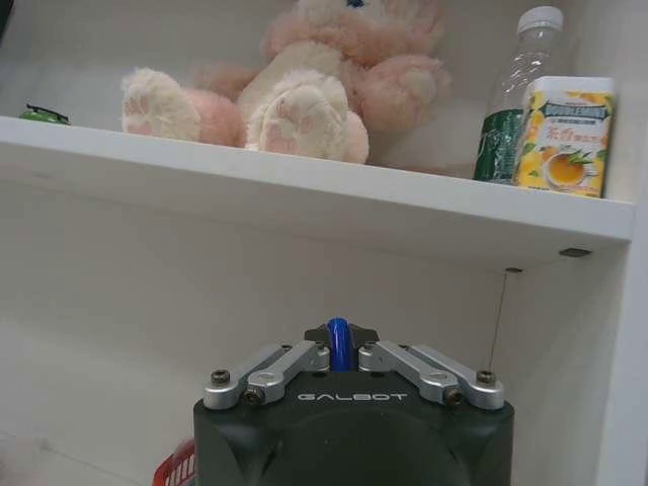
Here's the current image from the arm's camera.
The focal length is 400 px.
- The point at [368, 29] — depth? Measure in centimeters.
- 36.4 cm
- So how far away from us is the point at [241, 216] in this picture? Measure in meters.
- 0.397 m
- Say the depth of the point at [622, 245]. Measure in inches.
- 7.4 in
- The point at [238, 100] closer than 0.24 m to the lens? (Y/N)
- N
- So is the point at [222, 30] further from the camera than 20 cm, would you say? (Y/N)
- Y
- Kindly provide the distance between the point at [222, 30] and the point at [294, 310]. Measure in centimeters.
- 38.2 cm
